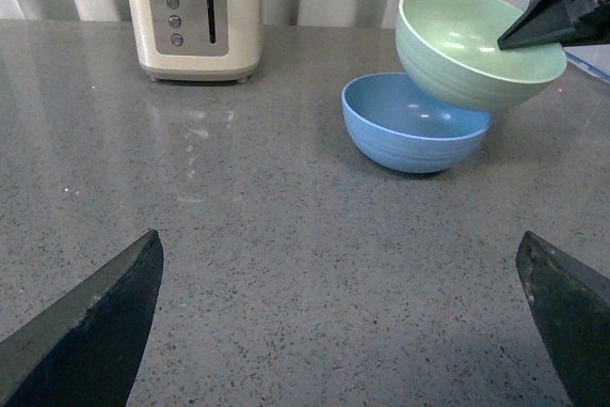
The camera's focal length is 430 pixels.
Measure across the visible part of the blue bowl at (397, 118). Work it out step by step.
Real size ≈ 12.4 cm
Edge pixels: (341, 94), (469, 155)
Size in the image = √((469 − 341)² + (155 − 94)²) = 142 px
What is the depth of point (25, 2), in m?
0.723
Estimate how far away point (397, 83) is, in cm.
44.3
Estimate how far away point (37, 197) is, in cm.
33.8
